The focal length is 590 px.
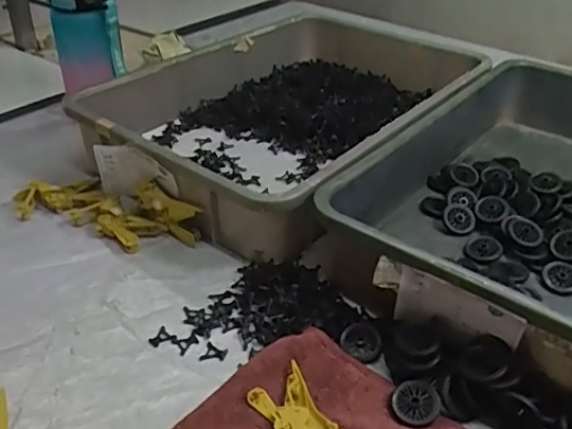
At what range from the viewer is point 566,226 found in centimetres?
63.3

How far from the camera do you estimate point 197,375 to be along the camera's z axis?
0.507 meters

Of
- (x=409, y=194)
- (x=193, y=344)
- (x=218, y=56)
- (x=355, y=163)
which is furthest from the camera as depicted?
(x=218, y=56)

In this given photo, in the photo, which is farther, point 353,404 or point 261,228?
point 261,228

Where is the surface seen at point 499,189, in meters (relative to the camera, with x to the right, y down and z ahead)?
(0.252, -0.030, 0.692)

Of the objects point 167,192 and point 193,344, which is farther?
point 167,192

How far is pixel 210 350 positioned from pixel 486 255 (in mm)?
309

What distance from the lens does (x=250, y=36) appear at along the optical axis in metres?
0.943

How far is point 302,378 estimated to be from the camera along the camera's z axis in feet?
1.594

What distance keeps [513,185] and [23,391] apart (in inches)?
21.86

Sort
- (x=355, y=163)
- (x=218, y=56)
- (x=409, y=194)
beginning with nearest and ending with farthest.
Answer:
(x=355, y=163) → (x=409, y=194) → (x=218, y=56)

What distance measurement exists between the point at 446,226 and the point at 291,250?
7.31 inches

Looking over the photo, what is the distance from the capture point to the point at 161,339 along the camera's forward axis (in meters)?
0.539

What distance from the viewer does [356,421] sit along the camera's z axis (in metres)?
0.463

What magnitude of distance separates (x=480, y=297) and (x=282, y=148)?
41.5 centimetres

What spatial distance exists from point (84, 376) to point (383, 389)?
0.255 m

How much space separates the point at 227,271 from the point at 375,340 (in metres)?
0.174

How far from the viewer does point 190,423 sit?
460mm

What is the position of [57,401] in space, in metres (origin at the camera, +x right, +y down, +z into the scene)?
(-0.188, 0.154, 0.483)

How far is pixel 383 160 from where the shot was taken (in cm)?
63.2

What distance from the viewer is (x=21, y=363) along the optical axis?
51.5 cm

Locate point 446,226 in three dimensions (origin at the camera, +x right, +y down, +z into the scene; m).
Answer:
(0.184, 0.013, 0.674)
